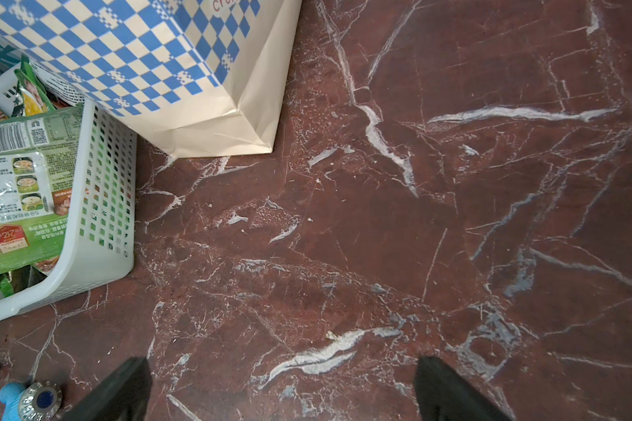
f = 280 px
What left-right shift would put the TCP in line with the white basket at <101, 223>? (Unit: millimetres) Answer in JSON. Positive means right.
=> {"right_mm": -189}
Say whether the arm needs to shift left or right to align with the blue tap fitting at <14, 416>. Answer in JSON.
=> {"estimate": "left"}
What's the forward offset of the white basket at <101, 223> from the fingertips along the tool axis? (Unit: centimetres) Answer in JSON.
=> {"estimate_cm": 19.6}
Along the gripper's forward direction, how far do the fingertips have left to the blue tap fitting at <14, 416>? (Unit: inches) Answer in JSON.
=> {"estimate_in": 4.2}
